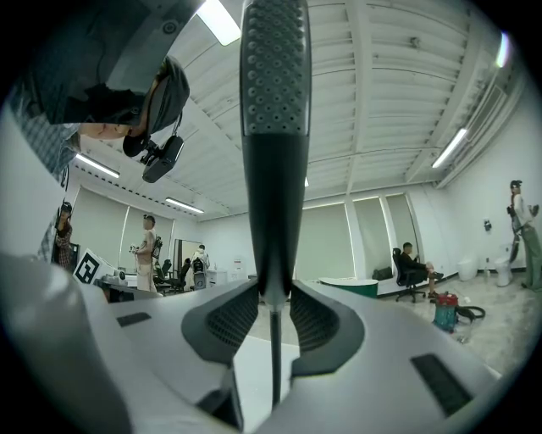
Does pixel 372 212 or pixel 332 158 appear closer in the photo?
pixel 332 158

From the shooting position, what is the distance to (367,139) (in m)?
1.80

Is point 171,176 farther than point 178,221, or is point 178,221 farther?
point 178,221

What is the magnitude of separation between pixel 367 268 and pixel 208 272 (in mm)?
4802

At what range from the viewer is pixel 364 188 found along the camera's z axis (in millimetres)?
3009

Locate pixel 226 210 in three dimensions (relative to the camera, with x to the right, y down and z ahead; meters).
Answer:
(-1.699, -0.209, 4.524)

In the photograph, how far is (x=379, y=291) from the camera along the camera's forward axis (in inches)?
93.14

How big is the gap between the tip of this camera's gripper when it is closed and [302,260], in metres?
3.82

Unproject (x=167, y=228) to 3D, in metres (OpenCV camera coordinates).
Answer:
(-4.132, 0.473, 4.167)

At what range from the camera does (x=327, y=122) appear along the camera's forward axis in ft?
5.39

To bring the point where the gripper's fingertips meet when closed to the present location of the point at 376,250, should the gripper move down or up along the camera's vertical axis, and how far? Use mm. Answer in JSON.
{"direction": "down", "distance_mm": 850}

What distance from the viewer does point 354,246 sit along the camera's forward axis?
121.15 inches

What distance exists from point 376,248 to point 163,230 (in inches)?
277.76

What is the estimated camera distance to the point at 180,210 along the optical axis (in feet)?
15.35

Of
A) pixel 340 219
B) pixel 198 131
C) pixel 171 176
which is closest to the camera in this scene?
pixel 198 131

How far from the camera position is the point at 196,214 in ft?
16.66

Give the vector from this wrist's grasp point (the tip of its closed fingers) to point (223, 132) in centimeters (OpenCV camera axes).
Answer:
(-76.3, -134.7, 159.6)

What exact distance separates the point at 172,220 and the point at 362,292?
21.225 ft

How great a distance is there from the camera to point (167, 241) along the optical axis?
157.87 inches

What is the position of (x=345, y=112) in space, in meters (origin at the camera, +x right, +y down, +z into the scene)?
(1.062, -1.534, 1.431)

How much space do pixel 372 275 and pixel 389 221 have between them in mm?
1505

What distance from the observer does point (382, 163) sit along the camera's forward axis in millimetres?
2282

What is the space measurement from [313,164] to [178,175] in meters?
3.15

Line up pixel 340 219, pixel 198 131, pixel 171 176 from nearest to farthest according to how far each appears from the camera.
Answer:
1. pixel 198 131
2. pixel 171 176
3. pixel 340 219

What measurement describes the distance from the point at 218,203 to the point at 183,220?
2.06m

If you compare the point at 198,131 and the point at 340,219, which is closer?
the point at 198,131

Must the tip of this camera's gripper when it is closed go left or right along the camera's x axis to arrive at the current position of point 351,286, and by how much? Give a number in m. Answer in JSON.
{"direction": "right", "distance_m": 1.594}
